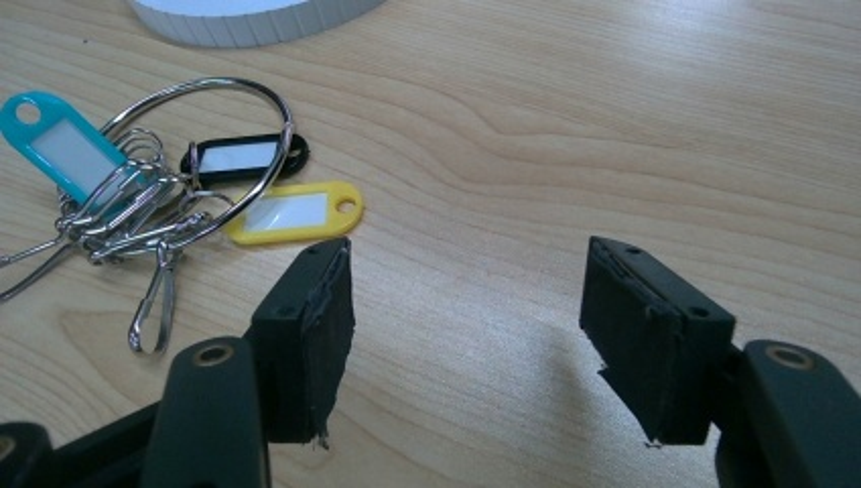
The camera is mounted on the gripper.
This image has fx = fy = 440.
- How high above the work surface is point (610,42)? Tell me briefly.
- Relative to the work surface, the height of point (610,42) is 0.000 meters.
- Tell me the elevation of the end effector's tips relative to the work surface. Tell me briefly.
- To bring its tips level with the work surface, the hand must descend 0.022 meters.
